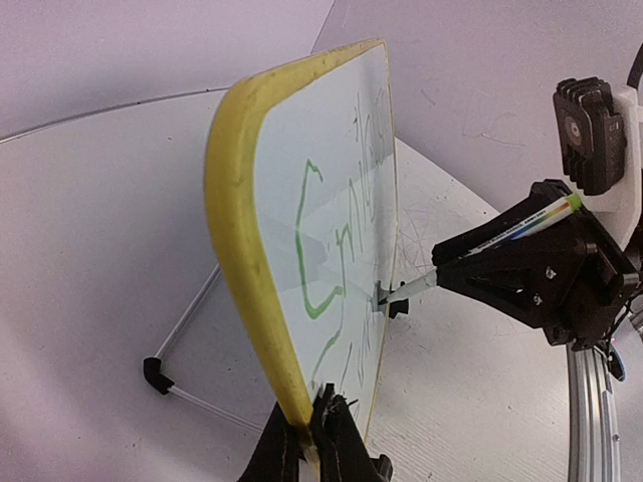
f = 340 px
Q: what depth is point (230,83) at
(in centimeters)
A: About 61.0 cm from the camera.
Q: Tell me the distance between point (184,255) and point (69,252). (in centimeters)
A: ~9.8 cm
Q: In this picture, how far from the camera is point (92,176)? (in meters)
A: Maybe 0.290 m.
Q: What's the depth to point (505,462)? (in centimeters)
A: Looks like 22.8 cm.
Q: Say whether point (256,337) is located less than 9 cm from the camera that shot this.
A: yes
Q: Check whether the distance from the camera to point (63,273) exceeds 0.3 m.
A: no
